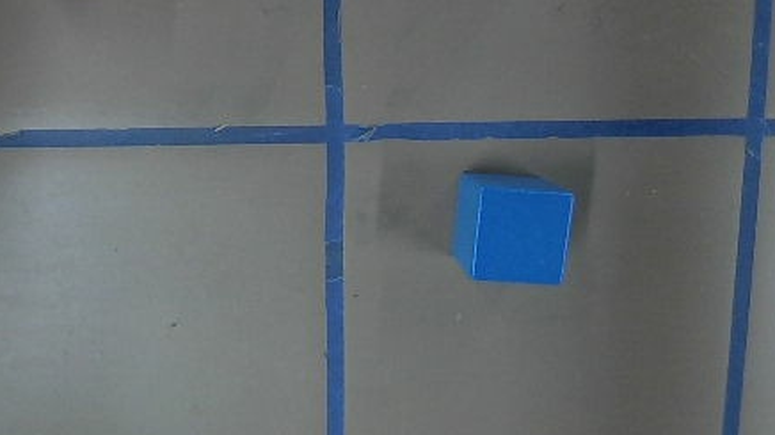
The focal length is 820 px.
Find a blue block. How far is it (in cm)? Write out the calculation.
Pixel: (512, 219)
Endpoints: (455, 224), (570, 233)
Size in pixels = sqrt((570 - 455)**2 + (233 - 224)**2) = 115 px
True size ~ 6.3 cm
Depth = focal length * true size / size in pixels = 820 * 6.3 / 115 = 44.9 cm
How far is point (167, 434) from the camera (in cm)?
48.7
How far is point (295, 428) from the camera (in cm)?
48.8
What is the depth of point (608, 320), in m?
0.482
